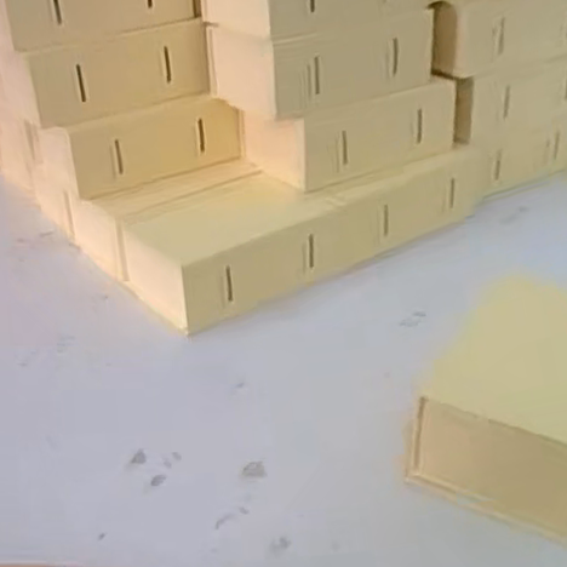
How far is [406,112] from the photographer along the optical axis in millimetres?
728

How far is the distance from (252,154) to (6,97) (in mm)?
222

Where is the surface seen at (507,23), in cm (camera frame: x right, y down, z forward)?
(19.4, -22.7, 74.3)

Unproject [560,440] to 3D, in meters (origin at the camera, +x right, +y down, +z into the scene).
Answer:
(0.139, 0.080, 0.421)

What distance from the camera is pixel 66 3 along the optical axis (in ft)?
2.138

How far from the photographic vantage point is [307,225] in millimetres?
651

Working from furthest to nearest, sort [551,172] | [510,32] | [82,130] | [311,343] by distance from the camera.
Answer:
[551,172] > [510,32] > [82,130] > [311,343]

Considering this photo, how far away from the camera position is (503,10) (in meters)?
0.743

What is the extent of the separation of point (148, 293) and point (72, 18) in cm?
23.0

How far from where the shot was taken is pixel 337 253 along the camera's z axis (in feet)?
2.240

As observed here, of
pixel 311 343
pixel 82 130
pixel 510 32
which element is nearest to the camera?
pixel 311 343

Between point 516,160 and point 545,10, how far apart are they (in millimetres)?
136

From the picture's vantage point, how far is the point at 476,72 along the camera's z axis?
74.7cm

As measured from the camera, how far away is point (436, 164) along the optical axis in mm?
738

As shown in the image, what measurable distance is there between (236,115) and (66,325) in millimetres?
231

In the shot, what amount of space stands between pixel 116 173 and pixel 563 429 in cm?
43.0

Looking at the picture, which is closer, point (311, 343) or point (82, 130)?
point (311, 343)

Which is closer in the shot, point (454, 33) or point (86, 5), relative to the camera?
point (86, 5)

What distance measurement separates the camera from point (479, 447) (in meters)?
0.448

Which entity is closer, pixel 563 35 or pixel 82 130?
pixel 82 130

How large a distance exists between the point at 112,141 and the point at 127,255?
0.333 feet

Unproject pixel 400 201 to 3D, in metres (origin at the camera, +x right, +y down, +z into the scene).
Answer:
(0.098, -0.068, 0.704)

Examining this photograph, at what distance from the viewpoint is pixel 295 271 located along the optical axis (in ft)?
2.180
